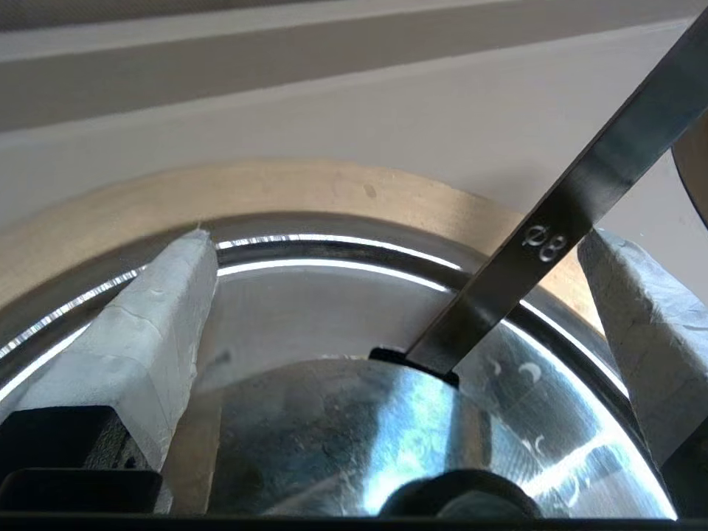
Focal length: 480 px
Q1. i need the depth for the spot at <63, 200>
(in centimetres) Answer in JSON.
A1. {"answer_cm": 16.6}

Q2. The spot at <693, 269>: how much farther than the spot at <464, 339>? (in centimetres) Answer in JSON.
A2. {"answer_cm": 5.7}

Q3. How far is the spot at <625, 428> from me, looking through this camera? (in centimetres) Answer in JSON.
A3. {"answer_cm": 15.2}

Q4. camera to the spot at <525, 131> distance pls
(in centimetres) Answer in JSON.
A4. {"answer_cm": 24.4}

